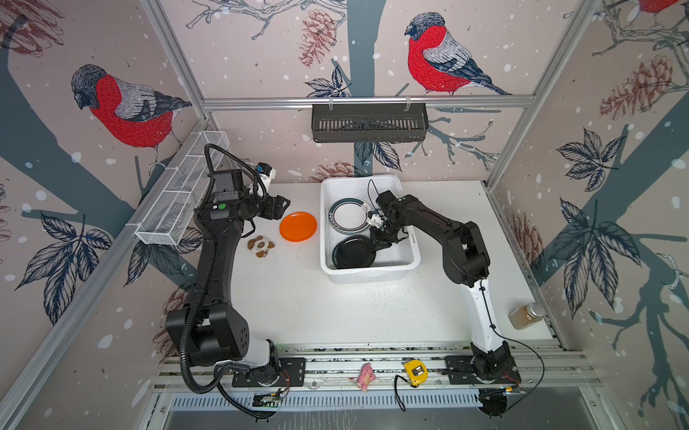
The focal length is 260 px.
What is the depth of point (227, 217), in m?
0.54
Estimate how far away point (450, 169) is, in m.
1.22
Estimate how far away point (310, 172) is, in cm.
123.7
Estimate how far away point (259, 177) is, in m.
0.69
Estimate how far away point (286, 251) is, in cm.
101.2
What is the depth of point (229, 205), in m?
0.55
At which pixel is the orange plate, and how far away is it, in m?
(299, 227), 1.057 m
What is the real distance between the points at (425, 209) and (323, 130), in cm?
47.2
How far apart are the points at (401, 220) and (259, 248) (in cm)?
55.2
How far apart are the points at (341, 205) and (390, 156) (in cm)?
32.2
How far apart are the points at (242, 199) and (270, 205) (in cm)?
7.9
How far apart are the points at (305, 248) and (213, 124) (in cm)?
59.4
